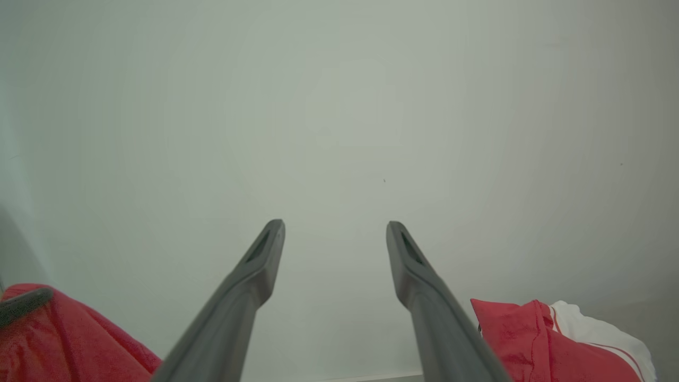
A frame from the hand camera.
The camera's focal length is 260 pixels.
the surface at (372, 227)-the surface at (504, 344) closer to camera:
The surface at (504, 344).
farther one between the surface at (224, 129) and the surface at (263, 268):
The surface at (224, 129).
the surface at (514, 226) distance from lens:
61 cm.
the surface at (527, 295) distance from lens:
64 cm.
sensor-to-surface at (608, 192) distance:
57 cm.
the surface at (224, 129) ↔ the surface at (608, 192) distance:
92 cm.
